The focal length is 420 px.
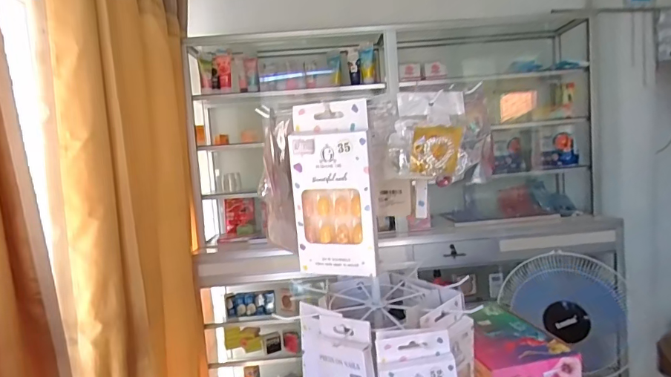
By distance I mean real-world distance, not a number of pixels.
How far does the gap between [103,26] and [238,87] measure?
0.86 m

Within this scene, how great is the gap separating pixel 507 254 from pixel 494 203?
52.5 cm

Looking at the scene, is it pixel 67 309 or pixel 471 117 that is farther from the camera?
pixel 67 309

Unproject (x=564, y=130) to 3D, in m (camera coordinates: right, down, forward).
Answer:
(1.153, -0.293, 2.120)

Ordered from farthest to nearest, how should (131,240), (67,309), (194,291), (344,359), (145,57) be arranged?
(194,291) → (145,57) → (131,240) → (67,309) → (344,359)

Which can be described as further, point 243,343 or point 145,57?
point 243,343

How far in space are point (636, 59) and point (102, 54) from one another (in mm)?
2376

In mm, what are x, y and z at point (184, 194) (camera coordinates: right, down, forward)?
(-605, 25, 1686)

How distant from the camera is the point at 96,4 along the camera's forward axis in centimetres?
107.6

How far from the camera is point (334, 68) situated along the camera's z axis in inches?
81.23

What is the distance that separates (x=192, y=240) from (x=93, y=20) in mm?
1043

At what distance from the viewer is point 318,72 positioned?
2.13m

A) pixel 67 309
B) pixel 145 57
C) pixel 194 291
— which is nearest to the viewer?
pixel 67 309

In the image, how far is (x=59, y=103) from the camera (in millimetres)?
1040

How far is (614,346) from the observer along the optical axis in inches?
74.40

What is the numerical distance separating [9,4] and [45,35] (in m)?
0.17

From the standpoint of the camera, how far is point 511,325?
2.282ft

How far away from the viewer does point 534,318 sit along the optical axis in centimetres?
139.6

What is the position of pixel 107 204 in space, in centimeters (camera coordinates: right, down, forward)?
(-60.4, 4.2, 111.7)

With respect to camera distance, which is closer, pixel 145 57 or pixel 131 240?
pixel 131 240

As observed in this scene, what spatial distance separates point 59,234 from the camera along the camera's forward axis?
1072mm

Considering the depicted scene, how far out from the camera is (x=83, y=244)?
42.71 inches

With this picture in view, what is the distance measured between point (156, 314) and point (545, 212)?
1897 millimetres
